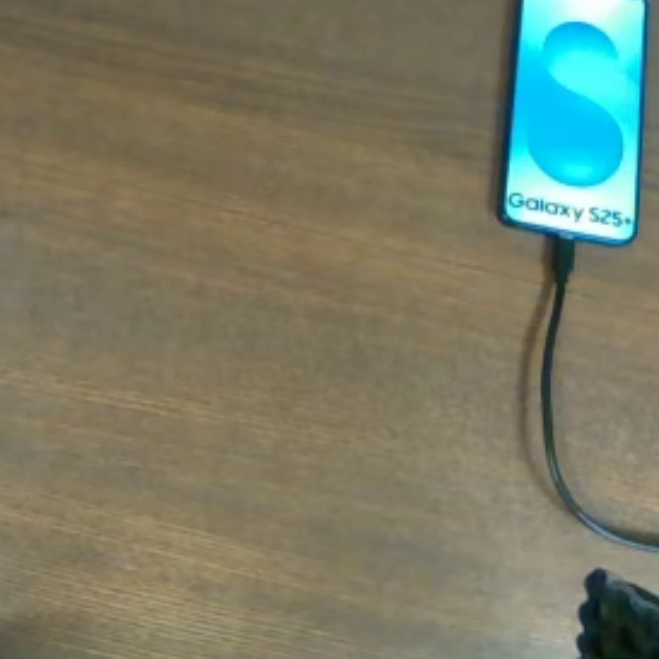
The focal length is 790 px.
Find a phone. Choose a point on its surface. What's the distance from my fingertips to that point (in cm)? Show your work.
Where the fingertips would meet: pixel (213, 629), depth ≈ 9.5 cm
Phone: pixel (582, 35), depth ≈ 44.0 cm
Forward = object depth - fingertip depth = 44.0 - 9.5 = 34.5 cm
Right of the fingertips ≈ 20.5 cm
Down from the fingertips ≈ -21.3 cm
Total distance = sqrt(forward^2 + right^2 + down^2) = sqrt(34.5^2 + 20.5^2 + (-21.3)^2) = 45.4 cm
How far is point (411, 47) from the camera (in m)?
0.437
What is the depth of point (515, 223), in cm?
41.4
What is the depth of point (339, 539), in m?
0.376
